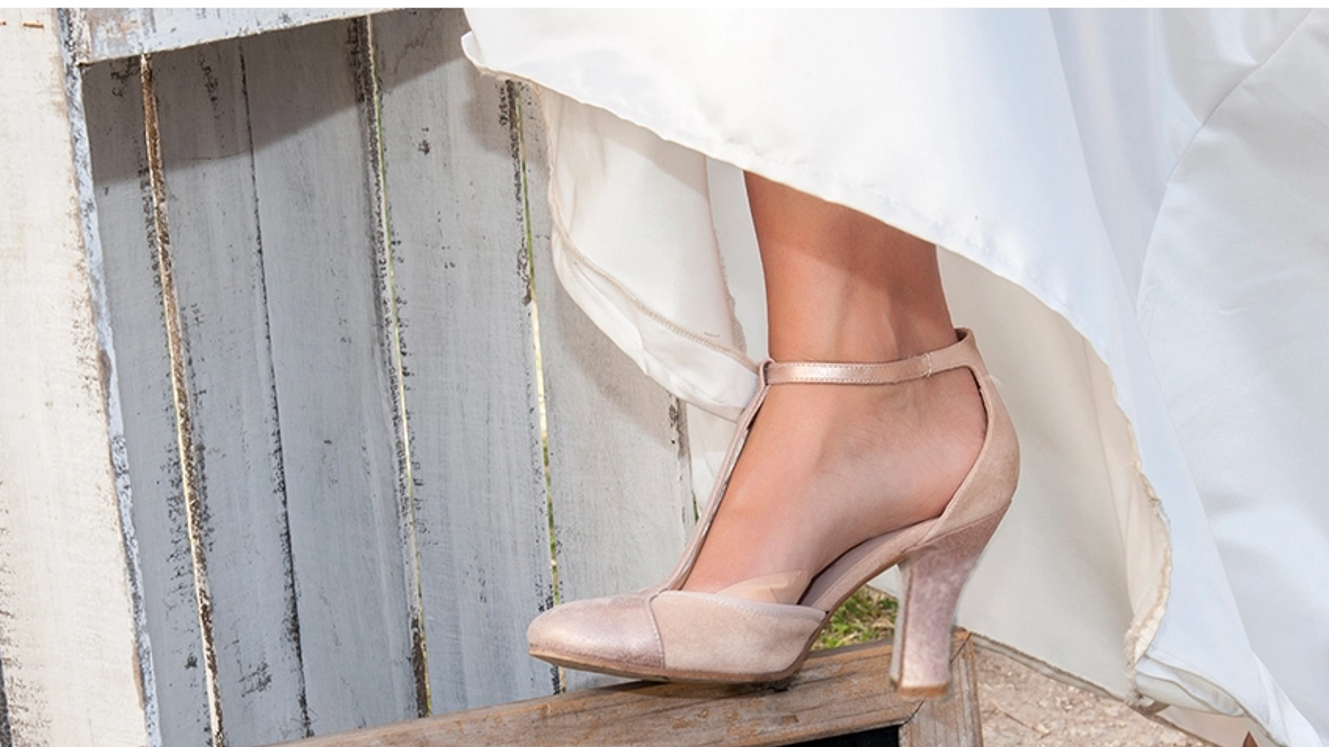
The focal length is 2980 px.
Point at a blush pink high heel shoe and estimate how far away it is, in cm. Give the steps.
Location: (804, 597)
Edges: (564, 666), (1014, 461)
Apparent span = sqrt((1014 - 564)^2 + (666 - 461)^2) = 494 px
Physical span: about 22.0 cm
Distance = focal length * physical span / apparent span = 2980 * 22.0 / 494 = 132.7 cm
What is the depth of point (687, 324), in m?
1.432
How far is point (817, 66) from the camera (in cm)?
125.2
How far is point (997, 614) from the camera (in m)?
1.510
